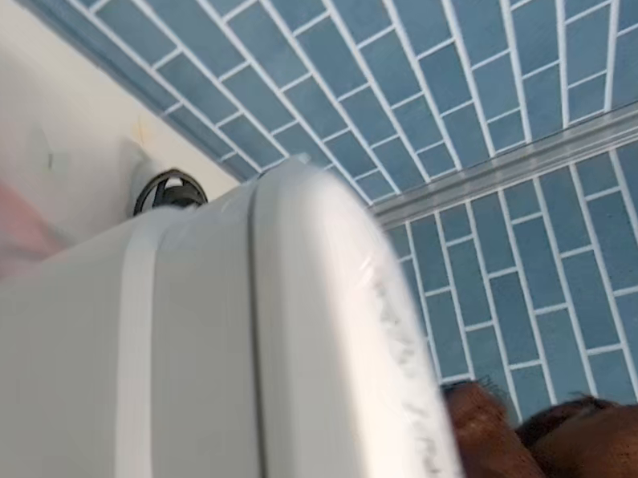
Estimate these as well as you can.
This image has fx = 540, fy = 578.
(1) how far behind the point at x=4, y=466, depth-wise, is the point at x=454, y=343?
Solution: 77.2 centimeters
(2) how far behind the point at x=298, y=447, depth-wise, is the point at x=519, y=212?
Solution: 81.6 centimeters
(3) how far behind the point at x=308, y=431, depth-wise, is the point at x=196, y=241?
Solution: 2.8 centimeters
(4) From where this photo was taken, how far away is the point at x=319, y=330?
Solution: 10.6 centimeters
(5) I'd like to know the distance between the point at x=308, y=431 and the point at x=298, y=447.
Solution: 0.3 centimeters
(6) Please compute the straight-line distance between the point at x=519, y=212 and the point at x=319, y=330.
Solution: 84.6 centimeters
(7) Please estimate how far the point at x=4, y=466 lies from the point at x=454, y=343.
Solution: 82.2 centimeters
